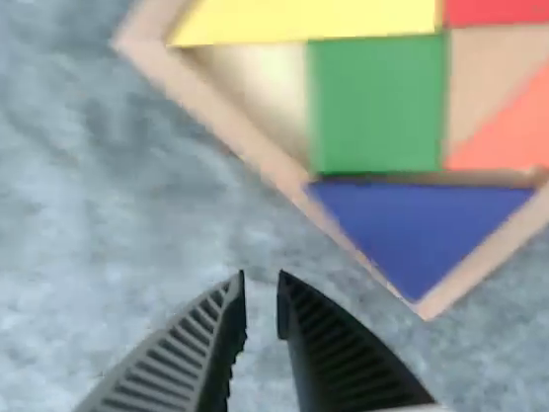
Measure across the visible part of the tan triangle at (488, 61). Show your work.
Real span ≈ 2.3 cm
Endpoints: (458, 29), (519, 94)
Span in pixels = √((519 − 458)² + (94 − 29)²) = 89 px
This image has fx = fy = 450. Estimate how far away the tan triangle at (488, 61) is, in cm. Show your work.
Distance from the camera = focal length × real span / span in pixels = 450 × 2.3 / 89 = 11.6 cm
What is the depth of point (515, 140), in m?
0.118
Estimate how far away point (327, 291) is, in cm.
14.2
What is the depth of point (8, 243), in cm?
14.2
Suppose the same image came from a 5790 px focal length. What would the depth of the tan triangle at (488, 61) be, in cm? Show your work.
Distance from the camera = focal length × real span / span in pixels = 5790 × 2.3 / 89 = 149.6 cm
